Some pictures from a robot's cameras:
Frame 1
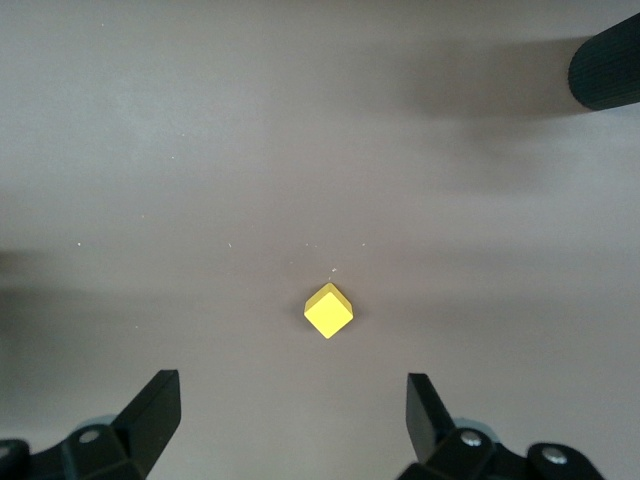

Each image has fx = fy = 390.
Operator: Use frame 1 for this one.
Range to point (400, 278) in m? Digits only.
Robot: 0.568
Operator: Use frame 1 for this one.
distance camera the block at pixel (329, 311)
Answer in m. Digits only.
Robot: 0.523
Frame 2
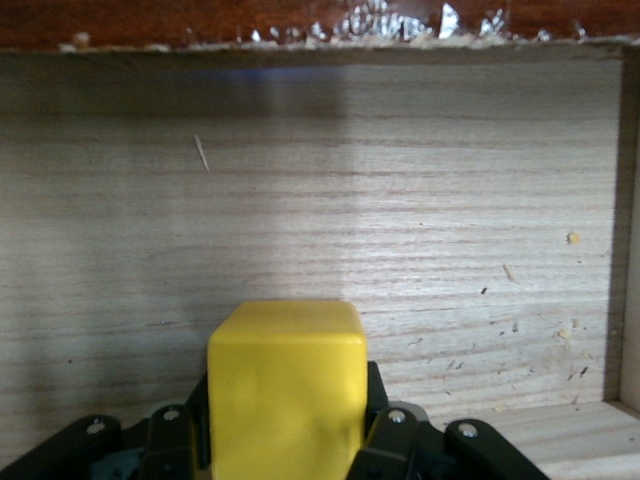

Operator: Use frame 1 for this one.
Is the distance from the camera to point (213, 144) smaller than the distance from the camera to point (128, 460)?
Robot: no
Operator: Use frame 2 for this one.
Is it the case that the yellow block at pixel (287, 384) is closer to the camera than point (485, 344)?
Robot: yes
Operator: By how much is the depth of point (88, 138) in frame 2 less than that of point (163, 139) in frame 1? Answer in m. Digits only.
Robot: 0.378
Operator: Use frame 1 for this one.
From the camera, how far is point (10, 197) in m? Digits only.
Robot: 0.554
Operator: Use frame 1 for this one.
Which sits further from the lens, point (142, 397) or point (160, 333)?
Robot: point (160, 333)
